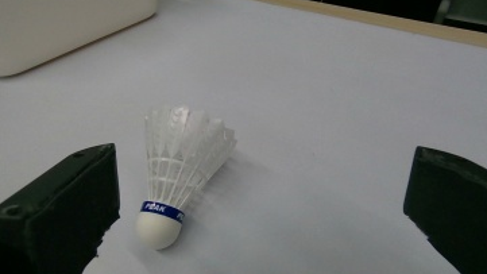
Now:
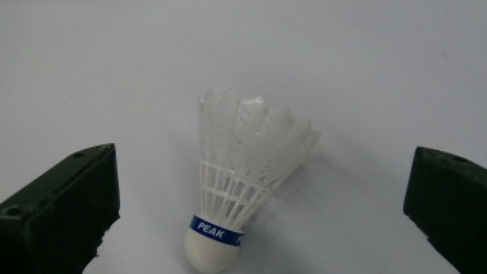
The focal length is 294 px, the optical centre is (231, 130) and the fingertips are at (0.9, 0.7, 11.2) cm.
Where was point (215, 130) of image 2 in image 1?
[155, 133]
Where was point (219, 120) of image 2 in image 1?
[157, 125]
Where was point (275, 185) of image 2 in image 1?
[208, 176]
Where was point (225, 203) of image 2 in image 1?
[166, 185]
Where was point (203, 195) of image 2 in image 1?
[149, 184]
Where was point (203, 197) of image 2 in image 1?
[149, 186]
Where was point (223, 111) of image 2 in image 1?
[160, 118]
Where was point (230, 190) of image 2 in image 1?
[168, 174]
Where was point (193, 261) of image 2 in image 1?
[143, 237]
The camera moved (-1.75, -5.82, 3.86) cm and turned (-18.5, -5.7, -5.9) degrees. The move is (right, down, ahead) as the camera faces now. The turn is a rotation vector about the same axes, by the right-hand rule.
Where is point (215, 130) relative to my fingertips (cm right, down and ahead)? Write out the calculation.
Same point in image 1: (155, 133)
Lens distortion: small
Without the rotation = (155, 133) rotated by (18.5, 5.7, 5.9) degrees = (188, 29)
Parallax in y = 29 − 130 = -101 px
Pixels from centre = 29 − 130 = -101 px
Depth = (focal length × move down − pixels from centre × move ahead) ÷ parallax = (294 × (-5.82) − (-101) × 3.86) ÷ (-101) = (-1711.08 − (-389.86)) ÷ (-101) = -1321.22 ÷ (-101) = 13.1 cm
Right of the camera = (x − centre x) × depth ÷ focal length = (215 − 231) × 13.1 ÷ 294 = -0.7 cm
Down from the camera = (y − centre y) × depth ÷ focal length = (130 − 130) × 13.1 ÷ 294 = 0.0 cm
Offset = (right, down, depth) − fingertips = (-0.7, 0.0, 13.1) − (0.9, 0.7, 11.2) = (-1.6, -0.7, 1.9) cm
Between the fingers? no
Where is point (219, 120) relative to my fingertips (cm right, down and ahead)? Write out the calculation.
Same point in image 1: (157, 125)
Lens distortion: small
Without the rotation = (157, 125) rotated by (18.5, 5.7, 5.9) degrees = (190, 21)
Parallax in y = 21 − 120 = -99 px
Pixels from centre = 21 − 130 = -109 px
Depth = (focal length × move down − pixels from centre × move ahead) ÷ parallax = (294 × (-5.82) − (-109) × 3.86) ÷ (-99) = (-1711.08 − (-420.74)) ÷ (-99) = -1290.34 ÷ (-99) = 13.0 cm
Right of the camera = (x − centre x) × depth ÷ focal length = (219 − 231) × 13.0 ÷ 294 = -0.5 cm
Down from the camera = (y − centre y) × depth ÷ focal length = (120 − 130) × 13.0 ÷ 294 = -0.4 cm
Offset = (right, down, depth) − fingertips = (-0.5, -0.4, 13.0) − (0.9, 0.7, 11.2) = (-1.4, -1.1, 1.8) cm
Between the fingers? no
